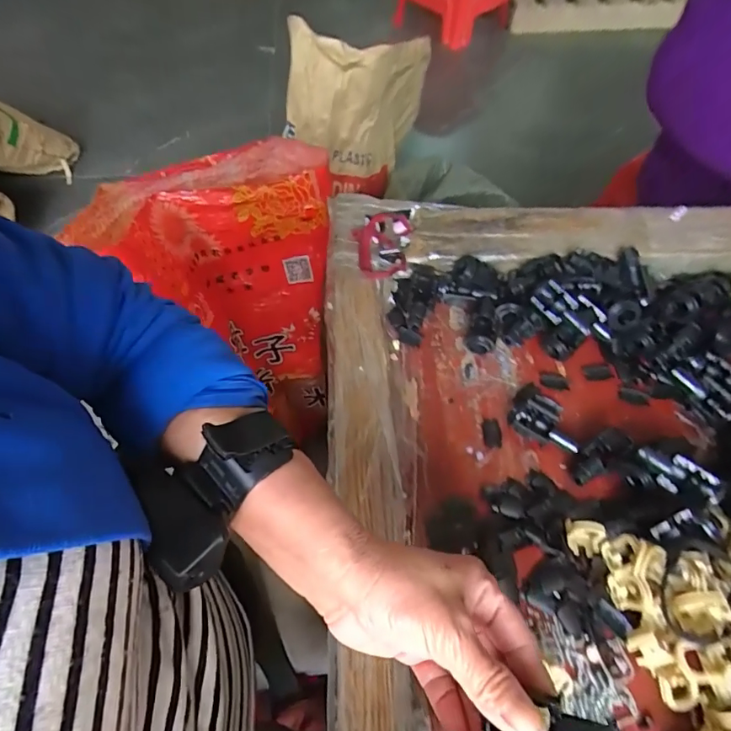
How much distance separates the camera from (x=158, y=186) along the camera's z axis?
657 millimetres

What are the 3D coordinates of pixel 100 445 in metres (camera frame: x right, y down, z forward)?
(-0.117, 0.035, 0.209)

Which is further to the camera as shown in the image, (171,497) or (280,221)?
(280,221)

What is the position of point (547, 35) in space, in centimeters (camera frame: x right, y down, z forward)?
(87.8, -159.0, 229.5)

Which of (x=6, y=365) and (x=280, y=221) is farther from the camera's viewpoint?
(x=280, y=221)

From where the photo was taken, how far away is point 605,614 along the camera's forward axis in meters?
0.31

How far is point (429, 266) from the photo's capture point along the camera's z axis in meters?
0.44

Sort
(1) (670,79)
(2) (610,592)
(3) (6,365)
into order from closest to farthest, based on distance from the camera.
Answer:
(3) (6,365), (2) (610,592), (1) (670,79)

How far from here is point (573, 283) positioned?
0.44m

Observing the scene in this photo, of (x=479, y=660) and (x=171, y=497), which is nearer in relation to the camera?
(x=479, y=660)

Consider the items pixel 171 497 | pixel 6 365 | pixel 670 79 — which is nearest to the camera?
pixel 6 365

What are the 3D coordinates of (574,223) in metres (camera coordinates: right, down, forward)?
(0.200, -0.136, 0.457)

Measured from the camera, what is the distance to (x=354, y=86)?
826 mm

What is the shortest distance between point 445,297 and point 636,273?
17.1 centimetres

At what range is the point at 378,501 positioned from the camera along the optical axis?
1.092 feet

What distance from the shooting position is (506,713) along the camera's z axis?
197 mm

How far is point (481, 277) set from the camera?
428mm

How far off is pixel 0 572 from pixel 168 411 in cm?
11.7

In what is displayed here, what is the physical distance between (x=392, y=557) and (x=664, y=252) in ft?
1.29

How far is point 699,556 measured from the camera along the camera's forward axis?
0.988 feet

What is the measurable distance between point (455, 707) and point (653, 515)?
0.607 ft

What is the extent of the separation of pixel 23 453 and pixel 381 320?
295 millimetres

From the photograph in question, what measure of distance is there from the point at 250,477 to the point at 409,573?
0.09 metres
